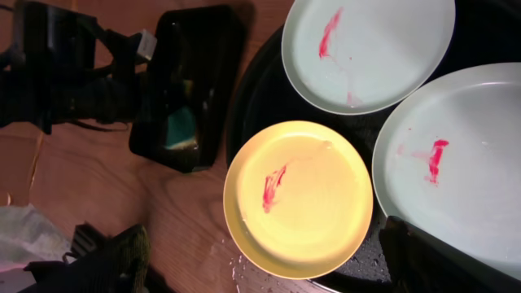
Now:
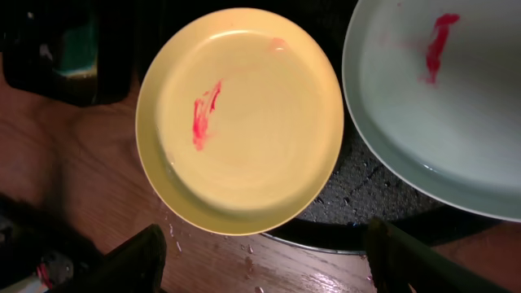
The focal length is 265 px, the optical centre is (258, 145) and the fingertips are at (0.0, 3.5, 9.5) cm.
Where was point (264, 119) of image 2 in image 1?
[315, 195]
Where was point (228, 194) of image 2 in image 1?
[285, 248]
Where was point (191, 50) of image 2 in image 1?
[267, 142]
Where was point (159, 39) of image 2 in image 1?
[243, 130]
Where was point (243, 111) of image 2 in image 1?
[301, 187]
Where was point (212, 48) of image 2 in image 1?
[282, 142]
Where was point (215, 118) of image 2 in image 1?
[280, 191]
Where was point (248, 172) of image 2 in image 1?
[301, 233]
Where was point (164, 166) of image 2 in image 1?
[239, 221]
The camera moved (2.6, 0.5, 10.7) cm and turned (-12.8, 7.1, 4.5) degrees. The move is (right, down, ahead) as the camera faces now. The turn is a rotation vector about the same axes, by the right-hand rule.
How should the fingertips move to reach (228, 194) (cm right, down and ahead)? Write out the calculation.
Match in image 1: (285, 248)
Lens distortion: small
With the camera's turn undone = (285, 248) rotated by (12.8, -7.1, -4.5) degrees = (257, 183)
Disparity in x = 257 - 228 = 29 px
Pixels from centre = 257 - 258 = -1 px
Depth = (focal length · move right - pixels from centre · move ahead) / disparity = (265 · 2.6 - (-1) · 10.7) / 29 = (689 - (-10.7)) / 29 = 699.7 / 29 = 24.1 cm
Right of the camera = (x - centre x) · depth / focal length = (228 - 258) · 24.1 / 265 = -2.7 cm
Down from the camera = (y - centre y) · depth / focal length = (194 - 145) · 24.1 / 265 = 4.5 cm
Offset = (right, down, depth) - fingertips = (-2.7, 4.5, 24.1) - (0.0, 3.5, 9.5) = (-2.7, 1.0, 14.6) cm
Between the fingers? no
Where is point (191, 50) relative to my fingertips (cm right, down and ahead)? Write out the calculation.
Match in image 1: (267, 142)
Lens distortion: small
With the camera's turn undone = (267, 142) rotated by (12.8, -7.1, -4.5) degrees = (231, 82)
Disparity in x = 231 - 191 = 40 px
Pixels from centre = 231 - 258 = -27 px
Depth = (focal length · move right - pixels from centre · move ahead) / disparity = (265 · 2.6 - (-27) · 10.7) / 40 = (689 - (-288.9)) / 40 = 977.9 / 40 = 24.4 cm
Right of the camera = (x - centre x) · depth / focal length = (191 - 258) · 24.4 / 265 = -6.2 cm
Down from the camera = (y - centre y) · depth / focal length = (50 - 145) · 24.4 / 265 = -8.7 cm
Offset = (right, down, depth) - fingertips = (-6.2, -8.7, 24.4) - (0.0, 3.5, 9.5) = (-6.2, -12.2, 14.9) cm
Between the fingers? no
